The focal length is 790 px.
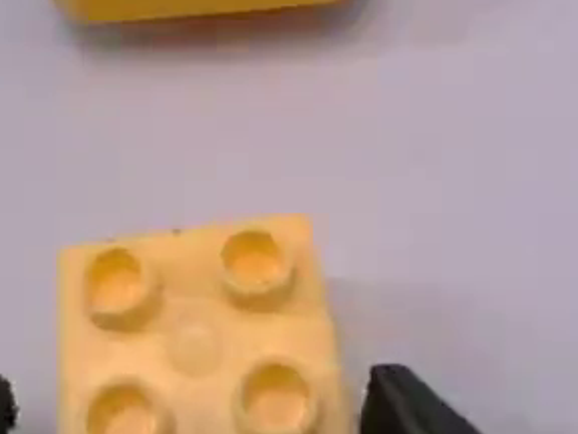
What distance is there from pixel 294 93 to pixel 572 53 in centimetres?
4.8

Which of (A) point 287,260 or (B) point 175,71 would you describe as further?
(B) point 175,71

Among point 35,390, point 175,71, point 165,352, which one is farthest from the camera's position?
point 175,71

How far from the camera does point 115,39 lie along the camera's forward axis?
14.3cm

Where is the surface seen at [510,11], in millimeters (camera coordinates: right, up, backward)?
(40, 37, -144)

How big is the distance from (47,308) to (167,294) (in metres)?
0.034

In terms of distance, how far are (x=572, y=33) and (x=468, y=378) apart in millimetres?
67

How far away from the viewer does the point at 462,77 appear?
137 mm

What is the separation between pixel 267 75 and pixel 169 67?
0.059 ft

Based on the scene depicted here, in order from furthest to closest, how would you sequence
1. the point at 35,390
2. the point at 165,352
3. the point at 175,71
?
the point at 175,71 > the point at 35,390 > the point at 165,352

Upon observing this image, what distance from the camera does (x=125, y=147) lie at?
13.1 cm

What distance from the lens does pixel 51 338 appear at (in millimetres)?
114

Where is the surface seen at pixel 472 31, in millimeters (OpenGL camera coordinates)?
(32, 33, -142)

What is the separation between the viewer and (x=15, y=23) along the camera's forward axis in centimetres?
14.6

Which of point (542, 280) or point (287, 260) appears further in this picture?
point (542, 280)

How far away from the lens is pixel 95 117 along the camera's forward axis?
13.4cm

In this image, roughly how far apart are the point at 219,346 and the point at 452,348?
39 millimetres

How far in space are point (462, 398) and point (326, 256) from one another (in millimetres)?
27

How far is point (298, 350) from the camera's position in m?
0.089

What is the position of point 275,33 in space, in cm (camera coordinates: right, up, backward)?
(-0.2, 3.4, -14.3)

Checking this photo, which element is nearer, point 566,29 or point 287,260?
point 287,260

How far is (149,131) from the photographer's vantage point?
0.434ft

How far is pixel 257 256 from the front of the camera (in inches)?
3.74
